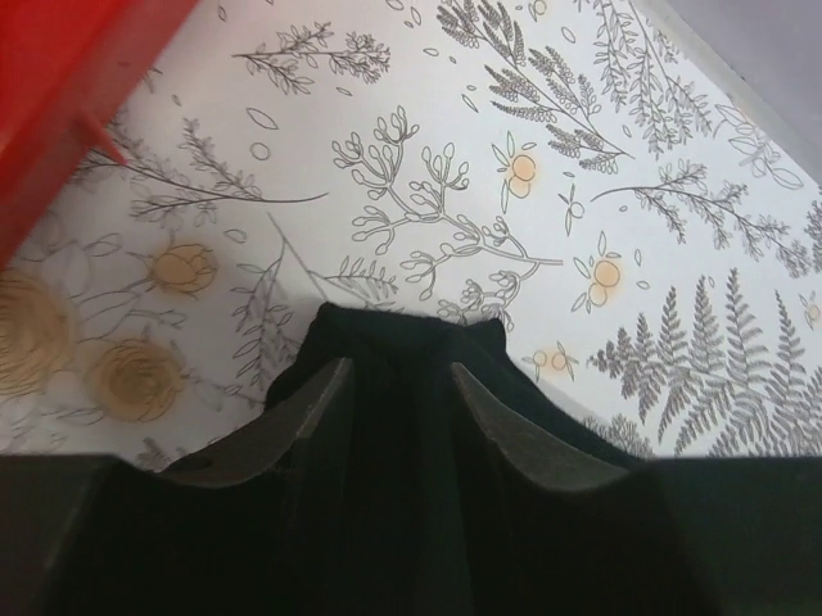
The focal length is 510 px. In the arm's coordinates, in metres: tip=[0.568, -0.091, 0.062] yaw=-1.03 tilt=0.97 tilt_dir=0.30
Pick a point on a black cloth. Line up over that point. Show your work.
Black cloth: at (403, 544)
Spot straight below the gripper: (372, 368)
Gap right in the image ≈ 0.015 m
Gap up in the image ≈ -0.065 m
Image right, in the arm's axes = (cos(yaw), sin(yaw)) = (cos(-1.03), sin(-1.03)) = (0.515, -0.857)
Image up, in the arm's axes = (-sin(yaw), cos(yaw)) = (0.857, 0.515)
Move = gap right × image right + gap up × image up = 0.015 × (0.515, -0.857) + (-0.065) × (0.857, 0.515) = (-0.048, -0.046) m
Goal = tip + move = (0.568, -0.091) + (-0.048, -0.046) = (0.520, -0.137) m
Length of the move = √((-0.048)² + (-0.046)²) = 0.066 m
Lined up already (within 0.02 m)? 0.066 ≥ 0.02, so no
